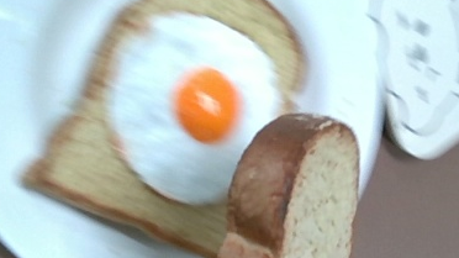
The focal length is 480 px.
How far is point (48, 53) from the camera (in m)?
0.214
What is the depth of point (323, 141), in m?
0.154
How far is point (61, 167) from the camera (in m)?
0.208
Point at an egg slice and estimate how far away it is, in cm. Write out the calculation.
Pixel: (193, 91)
Edge pixels: (139, 175), (232, 29)
Span in the image = √((232 - 139)² + (175 - 29)²) = 173 px
Physical span ≈ 8.9 cm
Depth = focal length · physical span / span in the image = 480 · 8.9 / 173 = 24.7 cm
